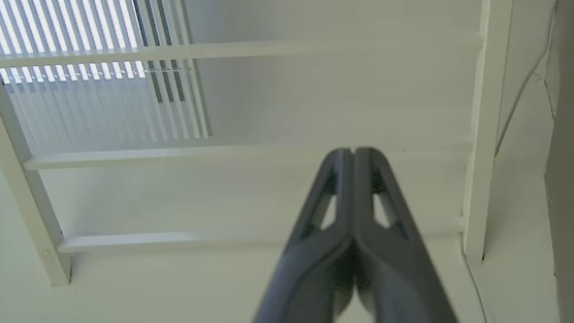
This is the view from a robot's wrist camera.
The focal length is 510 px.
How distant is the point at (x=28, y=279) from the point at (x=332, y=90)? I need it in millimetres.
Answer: About 755 millimetres.
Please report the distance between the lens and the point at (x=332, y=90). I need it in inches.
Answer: About 42 inches.
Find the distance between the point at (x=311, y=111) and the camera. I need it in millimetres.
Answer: About 1093 millimetres.
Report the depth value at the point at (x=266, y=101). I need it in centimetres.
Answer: About 110 centimetres.
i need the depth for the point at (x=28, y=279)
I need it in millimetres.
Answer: About 1136 millimetres.
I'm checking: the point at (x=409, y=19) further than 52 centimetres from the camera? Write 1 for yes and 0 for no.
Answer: 1
